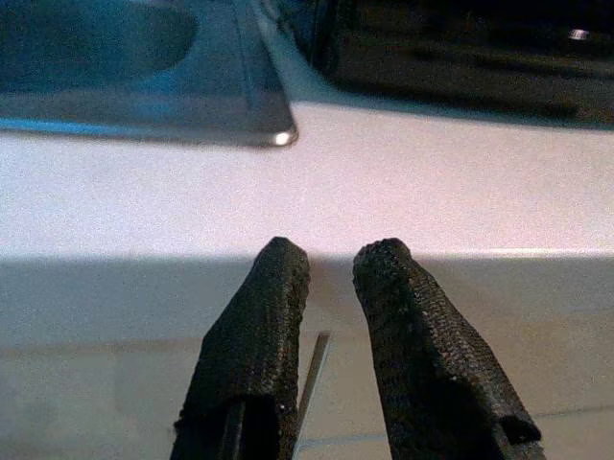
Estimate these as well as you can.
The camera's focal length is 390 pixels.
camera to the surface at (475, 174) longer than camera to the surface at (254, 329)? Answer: yes
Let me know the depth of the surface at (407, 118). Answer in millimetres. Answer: Estimated at 212 mm.
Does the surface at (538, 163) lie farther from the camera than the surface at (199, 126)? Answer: yes
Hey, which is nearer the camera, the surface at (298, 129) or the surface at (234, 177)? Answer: The surface at (234, 177) is in front.
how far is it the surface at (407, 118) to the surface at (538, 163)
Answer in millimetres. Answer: approx 71 mm
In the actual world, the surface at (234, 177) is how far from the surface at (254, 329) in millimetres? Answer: Best guess: 84 mm.
